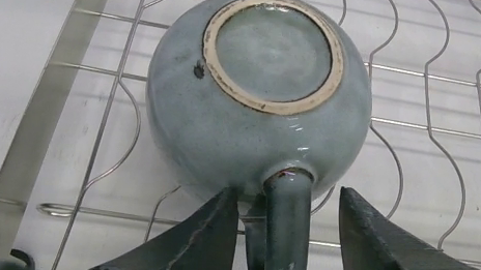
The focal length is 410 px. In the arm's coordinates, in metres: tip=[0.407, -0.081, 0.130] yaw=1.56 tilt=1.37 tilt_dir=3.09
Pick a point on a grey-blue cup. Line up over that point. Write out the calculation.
Grey-blue cup: at (260, 99)
Where the gripper would land: (289, 197)
Error right in the image ~ -0.014 m
Error up in the image ~ 0.025 m
Image right, in the arm's axes = (cos(yaw), sin(yaw)) = (cos(1.56), sin(1.56)) = (0.011, 1.000)
Image up, in the arm's axes = (-sin(yaw), cos(yaw)) = (-1.000, 0.011)
Move = error right * image right + error up * image up = -0.014 * (0.011, 1.000) + 0.025 * (-1.000, 0.011) = (-0.025, -0.014) m
Goal = tip + move = (0.407, -0.081) + (-0.025, -0.014) = (0.382, -0.095) m
Distance to move = sqrt((-0.025)**2 + (-0.014)**2) = 0.029 m
Already lined up (within 0.02 m)? 0.029 >= 0.02, so no
